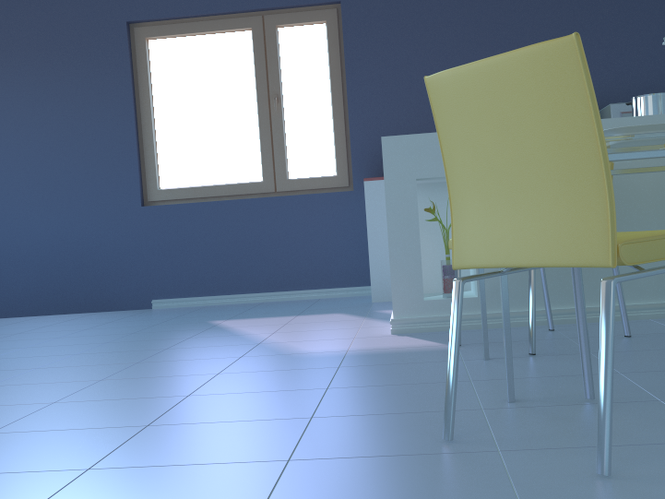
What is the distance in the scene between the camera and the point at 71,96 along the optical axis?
18.7ft

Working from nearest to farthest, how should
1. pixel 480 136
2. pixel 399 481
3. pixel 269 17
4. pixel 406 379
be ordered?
1. pixel 399 481
2. pixel 480 136
3. pixel 406 379
4. pixel 269 17

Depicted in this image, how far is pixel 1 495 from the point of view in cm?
142

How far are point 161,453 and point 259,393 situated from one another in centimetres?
60

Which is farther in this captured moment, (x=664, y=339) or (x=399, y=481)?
(x=664, y=339)

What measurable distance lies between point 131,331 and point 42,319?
4.99 feet

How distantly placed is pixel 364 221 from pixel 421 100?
0.89 meters

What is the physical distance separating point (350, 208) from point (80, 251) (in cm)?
191

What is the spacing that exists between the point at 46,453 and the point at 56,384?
0.97 metres

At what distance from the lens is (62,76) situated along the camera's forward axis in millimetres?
5710

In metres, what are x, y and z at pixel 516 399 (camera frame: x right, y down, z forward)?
(0.43, 0.35, 1.90)

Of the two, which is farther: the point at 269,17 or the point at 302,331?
the point at 269,17

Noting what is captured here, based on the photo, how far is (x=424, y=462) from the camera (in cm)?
144

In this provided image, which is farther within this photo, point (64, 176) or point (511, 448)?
point (64, 176)

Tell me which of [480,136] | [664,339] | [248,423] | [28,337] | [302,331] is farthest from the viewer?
[28,337]

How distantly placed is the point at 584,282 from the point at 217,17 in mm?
3460

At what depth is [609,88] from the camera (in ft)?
17.6

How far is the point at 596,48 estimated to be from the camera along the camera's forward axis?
211 inches

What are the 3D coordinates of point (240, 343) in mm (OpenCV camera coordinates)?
(-380, 388, 3362)

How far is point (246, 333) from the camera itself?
373 cm

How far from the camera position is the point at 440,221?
336 cm

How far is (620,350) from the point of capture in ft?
8.26

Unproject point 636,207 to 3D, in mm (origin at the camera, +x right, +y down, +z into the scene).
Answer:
(1200, -167, 3223)
